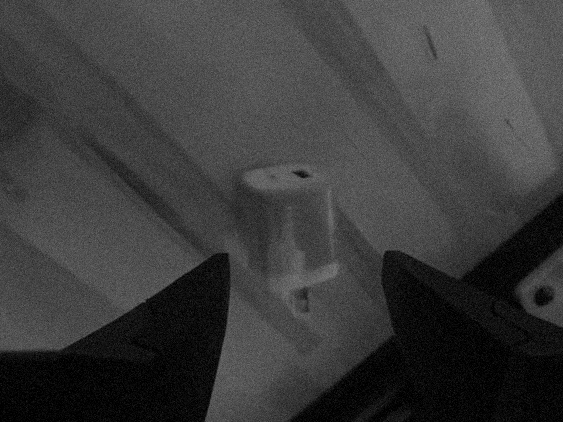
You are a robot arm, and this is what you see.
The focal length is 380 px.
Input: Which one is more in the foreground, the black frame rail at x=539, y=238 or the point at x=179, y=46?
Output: The point at x=179, y=46.
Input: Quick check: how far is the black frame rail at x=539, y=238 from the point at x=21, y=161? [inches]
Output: 8.1 inches.
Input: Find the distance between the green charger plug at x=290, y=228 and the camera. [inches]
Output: 4.8 inches.
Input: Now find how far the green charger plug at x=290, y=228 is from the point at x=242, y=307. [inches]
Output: 2.1 inches.
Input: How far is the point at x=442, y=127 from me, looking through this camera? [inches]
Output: 5.9 inches.
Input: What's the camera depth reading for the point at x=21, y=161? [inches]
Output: 4.7 inches.
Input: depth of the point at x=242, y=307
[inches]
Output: 6.2 inches.
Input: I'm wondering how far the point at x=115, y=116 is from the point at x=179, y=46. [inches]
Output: 1.2 inches.
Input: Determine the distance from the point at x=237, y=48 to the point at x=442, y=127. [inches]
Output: 3.3 inches.
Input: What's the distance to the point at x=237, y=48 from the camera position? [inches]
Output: 4.8 inches.
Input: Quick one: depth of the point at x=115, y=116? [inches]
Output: 4.8 inches.
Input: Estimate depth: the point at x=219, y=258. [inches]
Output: 4.0 inches.
